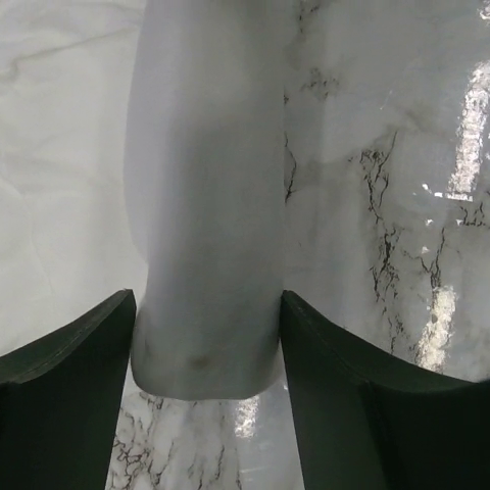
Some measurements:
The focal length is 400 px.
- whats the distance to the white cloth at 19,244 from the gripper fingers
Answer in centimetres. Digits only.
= 13.6
